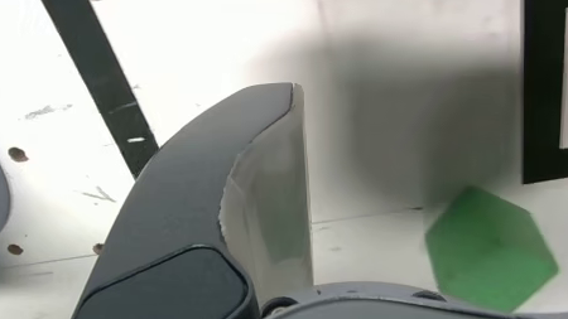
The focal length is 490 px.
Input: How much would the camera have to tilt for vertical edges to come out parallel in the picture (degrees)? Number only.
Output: 55
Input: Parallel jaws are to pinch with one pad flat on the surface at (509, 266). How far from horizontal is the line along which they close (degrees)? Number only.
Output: 78
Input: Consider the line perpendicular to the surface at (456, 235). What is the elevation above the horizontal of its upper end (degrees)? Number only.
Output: 1
